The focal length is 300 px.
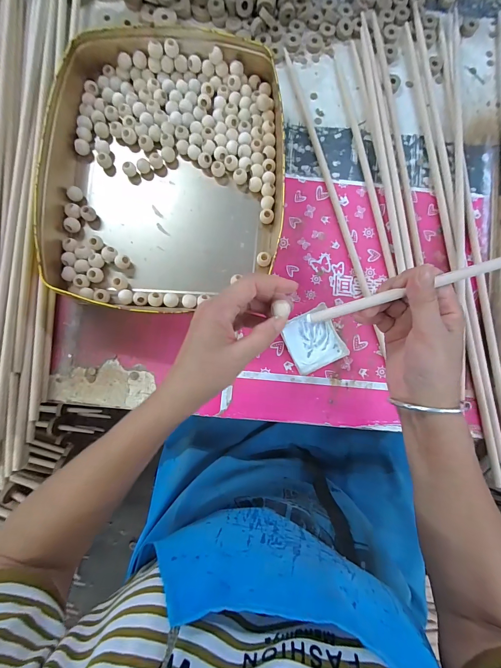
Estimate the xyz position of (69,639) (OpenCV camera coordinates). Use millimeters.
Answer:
(-125, 210, 204)

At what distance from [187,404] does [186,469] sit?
8.89 inches

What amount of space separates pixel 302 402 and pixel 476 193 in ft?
1.342

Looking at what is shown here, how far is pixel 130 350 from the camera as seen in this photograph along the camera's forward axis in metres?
0.398

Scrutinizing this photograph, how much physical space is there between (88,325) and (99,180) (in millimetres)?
206

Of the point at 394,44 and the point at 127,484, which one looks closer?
the point at 127,484

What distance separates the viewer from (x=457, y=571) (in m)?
0.268

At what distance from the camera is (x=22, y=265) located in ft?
1.244

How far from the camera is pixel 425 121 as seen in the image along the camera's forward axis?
0.453m

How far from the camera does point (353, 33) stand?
460mm

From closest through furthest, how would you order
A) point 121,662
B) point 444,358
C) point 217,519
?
point 121,662 < point 444,358 < point 217,519

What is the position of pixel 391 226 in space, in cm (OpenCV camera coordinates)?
(20.1, -15.3, 42.3)

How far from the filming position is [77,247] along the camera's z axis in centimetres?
38.8

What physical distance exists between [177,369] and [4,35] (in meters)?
0.544

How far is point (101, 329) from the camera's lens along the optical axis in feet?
1.295

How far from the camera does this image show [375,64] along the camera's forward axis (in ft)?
1.484

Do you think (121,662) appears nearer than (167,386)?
Yes

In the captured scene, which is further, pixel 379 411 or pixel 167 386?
pixel 379 411

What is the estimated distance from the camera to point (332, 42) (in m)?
0.463

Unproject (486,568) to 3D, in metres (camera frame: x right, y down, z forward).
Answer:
(0.203, 0.202, 0.256)

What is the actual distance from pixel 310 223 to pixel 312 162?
9.7 centimetres

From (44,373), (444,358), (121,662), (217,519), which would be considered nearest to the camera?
(121,662)

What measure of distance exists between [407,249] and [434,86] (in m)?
0.276
